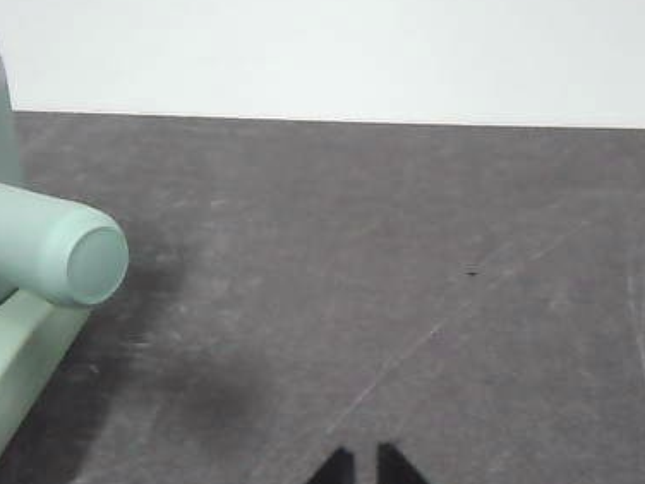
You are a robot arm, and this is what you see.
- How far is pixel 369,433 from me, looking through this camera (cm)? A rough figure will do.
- ~33 centimeters
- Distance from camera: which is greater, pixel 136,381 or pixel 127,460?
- pixel 136,381
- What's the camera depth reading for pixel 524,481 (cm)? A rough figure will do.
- ~30 centimeters
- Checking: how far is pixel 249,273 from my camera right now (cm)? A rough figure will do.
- ~46 centimeters
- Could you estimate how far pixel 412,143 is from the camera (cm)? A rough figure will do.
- ~67 centimeters
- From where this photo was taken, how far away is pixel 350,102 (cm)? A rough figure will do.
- ~71 centimeters
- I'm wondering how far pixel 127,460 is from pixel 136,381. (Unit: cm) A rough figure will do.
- ~5 centimeters
